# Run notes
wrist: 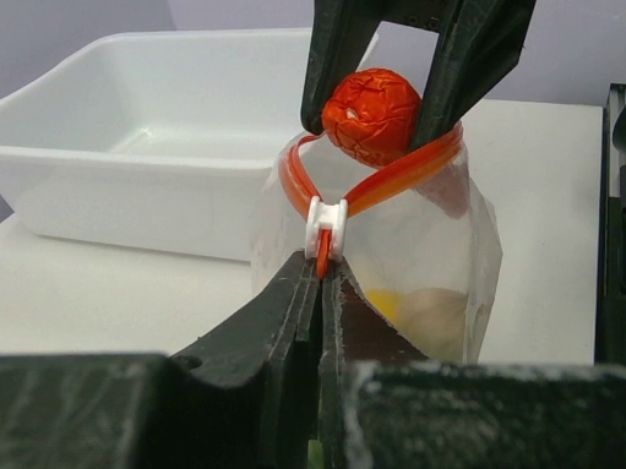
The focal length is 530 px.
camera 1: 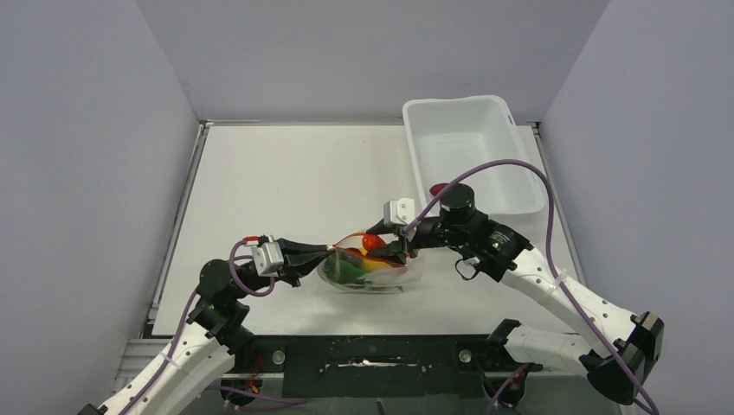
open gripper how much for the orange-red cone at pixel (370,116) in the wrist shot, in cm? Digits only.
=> 3.3
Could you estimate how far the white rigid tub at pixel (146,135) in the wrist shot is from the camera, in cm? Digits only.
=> 80.7
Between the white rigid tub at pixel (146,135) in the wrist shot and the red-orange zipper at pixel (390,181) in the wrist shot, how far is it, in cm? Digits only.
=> 71.1
